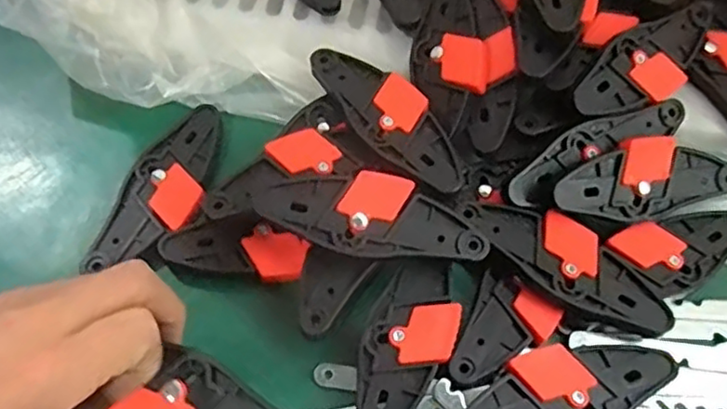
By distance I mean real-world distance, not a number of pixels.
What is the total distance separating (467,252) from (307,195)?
3.60 inches

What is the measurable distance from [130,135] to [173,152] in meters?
0.041

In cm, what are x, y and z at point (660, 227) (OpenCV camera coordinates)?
(17.3, 1.3, 38.3)

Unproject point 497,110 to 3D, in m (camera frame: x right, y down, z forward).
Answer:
(0.082, -0.058, 0.401)

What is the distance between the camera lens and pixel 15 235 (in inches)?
15.22

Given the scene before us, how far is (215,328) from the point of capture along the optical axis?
0.366 m

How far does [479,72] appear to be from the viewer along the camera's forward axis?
0.395 metres

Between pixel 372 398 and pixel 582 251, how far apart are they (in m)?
0.141

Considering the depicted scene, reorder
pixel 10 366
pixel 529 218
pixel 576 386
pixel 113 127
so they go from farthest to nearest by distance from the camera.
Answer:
pixel 113 127 > pixel 529 218 > pixel 576 386 > pixel 10 366

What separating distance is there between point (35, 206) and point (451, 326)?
0.839 ft

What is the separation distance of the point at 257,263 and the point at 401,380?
0.338 ft

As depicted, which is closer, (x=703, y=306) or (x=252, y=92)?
(x=703, y=306)

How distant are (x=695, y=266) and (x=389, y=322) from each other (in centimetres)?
18.0

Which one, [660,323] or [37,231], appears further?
[37,231]

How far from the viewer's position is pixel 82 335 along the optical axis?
0.846ft

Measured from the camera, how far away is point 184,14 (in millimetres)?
440

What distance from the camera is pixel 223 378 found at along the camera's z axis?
0.291 m

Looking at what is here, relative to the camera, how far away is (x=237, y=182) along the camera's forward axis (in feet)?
1.226

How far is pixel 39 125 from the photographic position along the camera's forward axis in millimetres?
425

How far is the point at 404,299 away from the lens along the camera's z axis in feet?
1.171

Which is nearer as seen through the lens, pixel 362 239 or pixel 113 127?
pixel 362 239

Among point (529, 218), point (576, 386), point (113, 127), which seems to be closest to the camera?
point (576, 386)

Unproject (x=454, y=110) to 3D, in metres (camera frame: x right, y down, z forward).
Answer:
(0.054, -0.057, 0.395)
